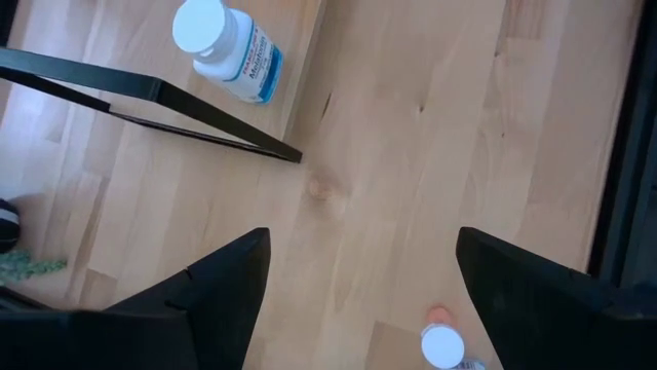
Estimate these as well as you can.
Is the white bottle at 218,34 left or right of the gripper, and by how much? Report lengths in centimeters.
left: 8.1 cm
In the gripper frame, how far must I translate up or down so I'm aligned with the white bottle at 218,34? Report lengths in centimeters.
up: 7.5 cm
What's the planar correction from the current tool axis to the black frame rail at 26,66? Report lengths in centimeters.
left: 17.0 cm, up: 5.7 cm
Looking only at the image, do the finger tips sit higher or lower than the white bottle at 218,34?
lower
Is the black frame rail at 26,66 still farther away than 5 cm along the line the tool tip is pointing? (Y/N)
Y
